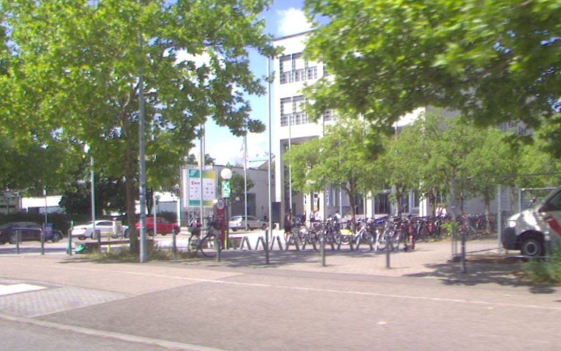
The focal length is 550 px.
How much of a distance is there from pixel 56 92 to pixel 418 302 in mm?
13266

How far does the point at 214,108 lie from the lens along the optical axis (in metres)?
18.0

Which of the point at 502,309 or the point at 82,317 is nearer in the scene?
the point at 502,309

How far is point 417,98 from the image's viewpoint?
10.6m

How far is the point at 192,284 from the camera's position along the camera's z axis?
1031 cm

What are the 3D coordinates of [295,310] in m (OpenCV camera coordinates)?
(0.22, 1.80, 7.50)

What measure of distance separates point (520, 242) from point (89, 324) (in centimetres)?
985

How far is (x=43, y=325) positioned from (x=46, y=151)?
67.6ft

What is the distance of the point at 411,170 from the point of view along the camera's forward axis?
29.8 metres

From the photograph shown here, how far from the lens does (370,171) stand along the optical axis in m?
27.7

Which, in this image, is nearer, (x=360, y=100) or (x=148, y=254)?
(x=360, y=100)

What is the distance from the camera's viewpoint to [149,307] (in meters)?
8.19

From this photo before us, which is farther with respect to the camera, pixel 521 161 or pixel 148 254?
pixel 521 161

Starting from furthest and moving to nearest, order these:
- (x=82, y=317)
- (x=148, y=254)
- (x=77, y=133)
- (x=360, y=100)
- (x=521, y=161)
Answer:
(x=521, y=161), (x=77, y=133), (x=148, y=254), (x=360, y=100), (x=82, y=317)

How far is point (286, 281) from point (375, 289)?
2.06m

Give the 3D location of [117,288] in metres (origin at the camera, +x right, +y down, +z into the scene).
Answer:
(-2.90, 1.98, 10.13)

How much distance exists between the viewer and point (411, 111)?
1061cm

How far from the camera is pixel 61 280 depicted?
11172 millimetres

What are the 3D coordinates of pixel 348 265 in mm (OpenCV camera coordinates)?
(1559, 1960, 12176)

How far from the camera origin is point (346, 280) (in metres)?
10.1

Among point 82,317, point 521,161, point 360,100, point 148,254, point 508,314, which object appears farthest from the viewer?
point 521,161

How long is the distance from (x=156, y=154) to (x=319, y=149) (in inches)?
431

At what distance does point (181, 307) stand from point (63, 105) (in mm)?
9291
